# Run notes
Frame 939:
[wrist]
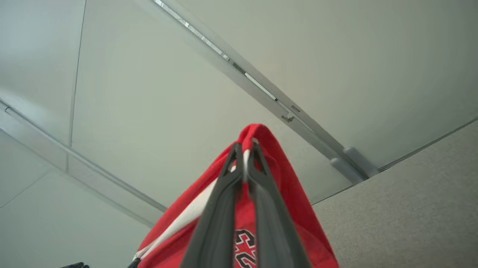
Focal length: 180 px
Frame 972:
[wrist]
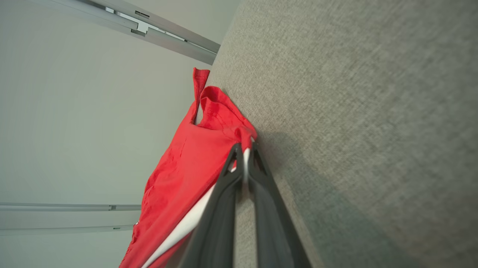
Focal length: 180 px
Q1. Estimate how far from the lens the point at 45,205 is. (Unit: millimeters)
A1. The point at 45,205 sits about 780 millimeters away.

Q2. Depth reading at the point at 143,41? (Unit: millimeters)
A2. Its depth is about 506 millimeters.

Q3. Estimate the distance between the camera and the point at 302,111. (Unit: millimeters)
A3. Roughly 99 millimeters.

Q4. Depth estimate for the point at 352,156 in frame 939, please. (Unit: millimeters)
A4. The point at 352,156 in frame 939 sits about 647 millimeters away.

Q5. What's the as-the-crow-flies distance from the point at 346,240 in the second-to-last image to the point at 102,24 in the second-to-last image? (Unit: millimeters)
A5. About 882 millimeters, straight-line.

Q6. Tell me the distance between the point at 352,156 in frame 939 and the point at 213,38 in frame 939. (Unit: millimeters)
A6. About 609 millimeters.

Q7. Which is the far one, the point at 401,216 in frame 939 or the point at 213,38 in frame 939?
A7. The more distant is the point at 213,38 in frame 939.

